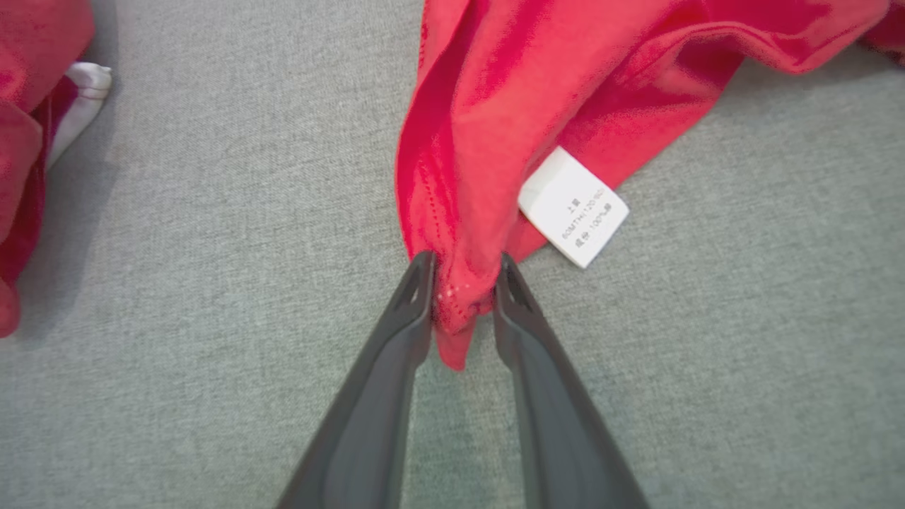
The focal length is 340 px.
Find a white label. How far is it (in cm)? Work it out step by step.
Position in the image: (573, 206)
Edge pixels: (545, 237), (596, 177)
Size in pixels = sqrt((596 - 545)**2 + (237 - 177)**2) = 79 px
Actual size ~ 2.6 cm
Depth = focal length * actual size / size in pixels = 340 * 2.6 / 79 = 11.2 cm
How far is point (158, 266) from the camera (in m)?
0.128
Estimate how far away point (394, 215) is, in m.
0.122
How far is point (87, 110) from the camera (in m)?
0.154
